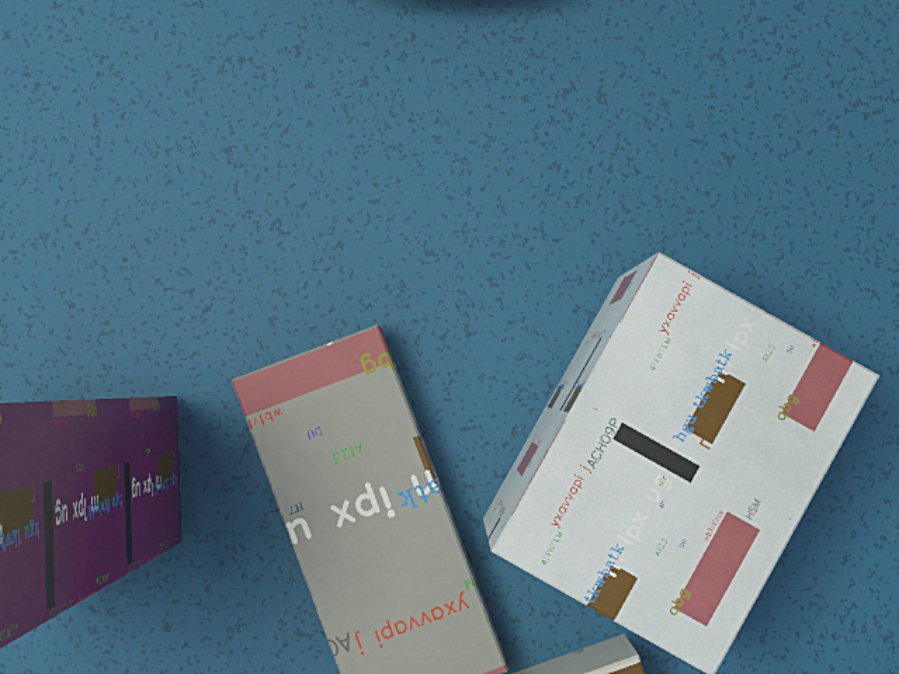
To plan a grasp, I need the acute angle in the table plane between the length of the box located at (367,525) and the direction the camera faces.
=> 21°
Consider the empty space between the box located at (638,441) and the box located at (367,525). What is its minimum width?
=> 10 millimetres
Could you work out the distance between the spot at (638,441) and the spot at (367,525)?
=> 113 millimetres
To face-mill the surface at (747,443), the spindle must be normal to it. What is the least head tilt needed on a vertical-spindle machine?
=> 0°
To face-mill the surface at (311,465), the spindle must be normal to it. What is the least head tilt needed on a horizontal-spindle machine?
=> 90°
